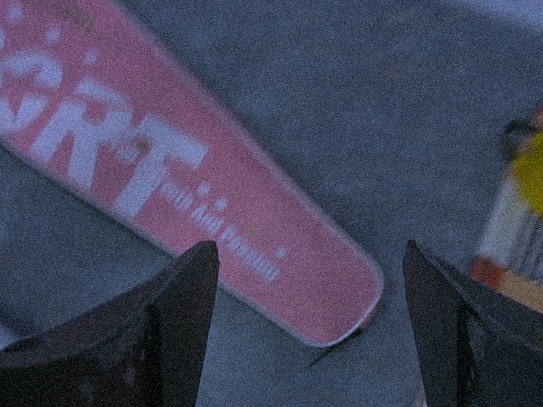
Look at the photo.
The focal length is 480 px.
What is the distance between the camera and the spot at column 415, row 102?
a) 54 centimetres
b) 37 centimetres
a) 54 centimetres
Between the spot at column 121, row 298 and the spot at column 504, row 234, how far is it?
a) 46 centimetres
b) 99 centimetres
a) 46 centimetres
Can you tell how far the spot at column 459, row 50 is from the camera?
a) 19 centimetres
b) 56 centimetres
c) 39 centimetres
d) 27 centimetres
b) 56 centimetres
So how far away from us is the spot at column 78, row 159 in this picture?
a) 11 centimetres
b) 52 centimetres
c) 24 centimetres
b) 52 centimetres
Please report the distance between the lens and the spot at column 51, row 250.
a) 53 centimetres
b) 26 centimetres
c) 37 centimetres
a) 53 centimetres
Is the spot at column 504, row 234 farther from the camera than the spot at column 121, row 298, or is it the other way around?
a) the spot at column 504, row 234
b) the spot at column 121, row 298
a) the spot at column 504, row 234
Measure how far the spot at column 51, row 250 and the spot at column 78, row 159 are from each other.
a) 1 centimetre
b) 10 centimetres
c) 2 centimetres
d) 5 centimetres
b) 10 centimetres
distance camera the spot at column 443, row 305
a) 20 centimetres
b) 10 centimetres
b) 10 centimetres
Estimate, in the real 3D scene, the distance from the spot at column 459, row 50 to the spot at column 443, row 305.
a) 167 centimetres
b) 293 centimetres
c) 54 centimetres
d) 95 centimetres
c) 54 centimetres
